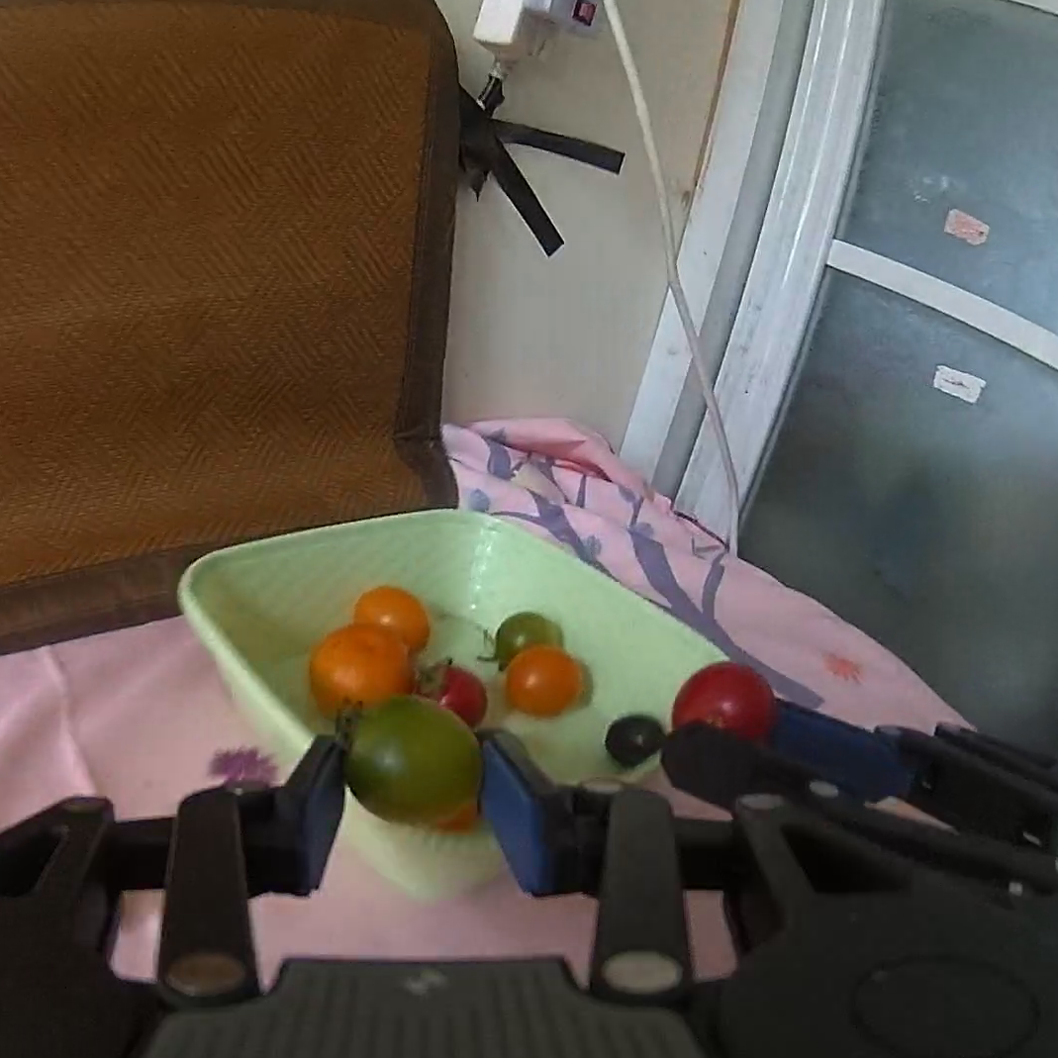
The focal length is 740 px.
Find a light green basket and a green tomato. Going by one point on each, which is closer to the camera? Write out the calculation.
Light green basket: at (265, 600), depth ≈ 30.5 cm
Green tomato: at (414, 765), depth ≈ 14.1 cm
Depths: 14.1 < 30.5
Closer to the camera: green tomato
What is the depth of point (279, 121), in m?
0.32
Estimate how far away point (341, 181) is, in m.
0.36
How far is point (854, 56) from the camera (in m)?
0.40
